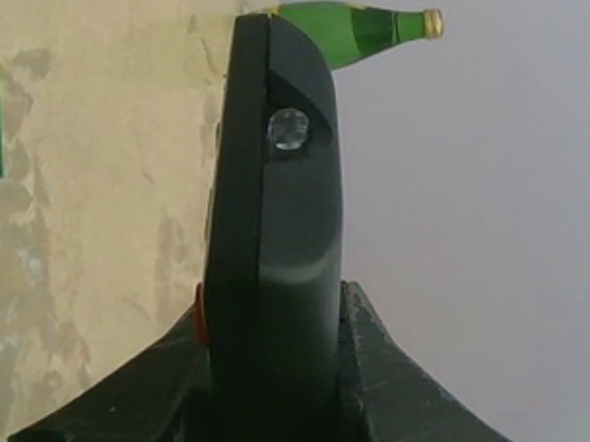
Relative to the camera, the spot at (336, 313) sits at a depth of 0.082 m.
The estimated depth of the spot at (313, 66) from the camera is 0.095 m.
The image puts the spot at (528, 204) at a depth of 0.850 m.
